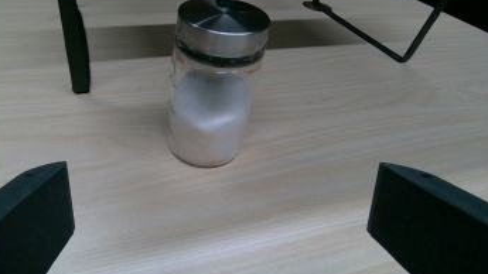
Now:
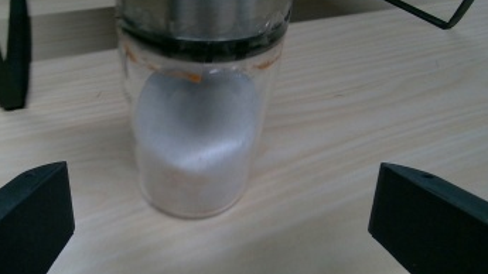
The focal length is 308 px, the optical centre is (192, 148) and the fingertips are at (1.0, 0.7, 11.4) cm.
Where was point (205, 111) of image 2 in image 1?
[216, 96]
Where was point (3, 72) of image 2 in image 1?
[78, 66]
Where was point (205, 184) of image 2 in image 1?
[213, 140]
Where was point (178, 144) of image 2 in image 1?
[199, 114]
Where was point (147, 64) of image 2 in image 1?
[190, 66]
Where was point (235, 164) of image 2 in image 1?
[233, 130]
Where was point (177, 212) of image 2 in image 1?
[193, 161]
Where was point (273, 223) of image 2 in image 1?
[255, 175]
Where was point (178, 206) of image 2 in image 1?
[195, 157]
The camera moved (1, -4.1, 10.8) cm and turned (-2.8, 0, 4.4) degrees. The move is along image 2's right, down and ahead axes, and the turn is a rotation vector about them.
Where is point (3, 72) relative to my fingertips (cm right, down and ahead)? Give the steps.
In image 1: (78, 66)
Lens distortion: small
Without the rotation = (78, 66) rotated by (2.8, 0, -4.4) degrees = (70, 59)
Disparity in x = 70 - 3 = 67 px
Pixels from centre = 70 - 192 = -122 px
Depth = (focal length · move right - pixels from centre · move ahead) / disparity = (308 · 1 - (-122) · 10.8) / 67 = (308 - (-1317.6)) / 67 = 1625.6 / 67 = 24.3 cm
Right of the camera = (x - centre x) · depth / focal length = (3 - 192) · 24.3 / 308 = -14.9 cm
Down from the camera = (y - centre y) · depth / focal length = (72 - 148) · 24.3 / 308 = -6.0 cm
From the fingertips = (right, down, depth) - fingertips = (-14.9, -6.0, 24.3) - (1.0, 0.7, 11.4) = (-15.9, -6.7, 12.9) cm
Between the fingers? no
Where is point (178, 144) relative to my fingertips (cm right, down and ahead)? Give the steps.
In image 1: (199, 114)
Lens distortion: small
Without the rotation = (199, 114) rotated by (2.8, 0, -4.4) degrees = (196, 98)
Disparity in y = 98 - 144 = -46 px
Pixels from centre = 98 - 148 = -50 px
Depth = (focal length · move down - pixels from centre · move ahead) / disparity = (308 · (-4.1) - (-50) · 10.8) / (-46) = (-1262.8 - (-540)) / (-46) = -722.8 / (-46) = 15.7 cm
Right of the camera = (x - centre x) · depth / focal length = (178 - 192) · 15.7 / 308 = -0.7 cm
Down from the camera = (y - centre y) · depth / focal length = (144 - 148) · 15.7 / 308 = -0.2 cm
From the fingertips = (right, down, depth) - fingertips = (-0.7, -0.2, 15.7) - (1.0, 0.7, 11.4) = (-1.7, -0.9, 4.3) cm
Between the fingers? no
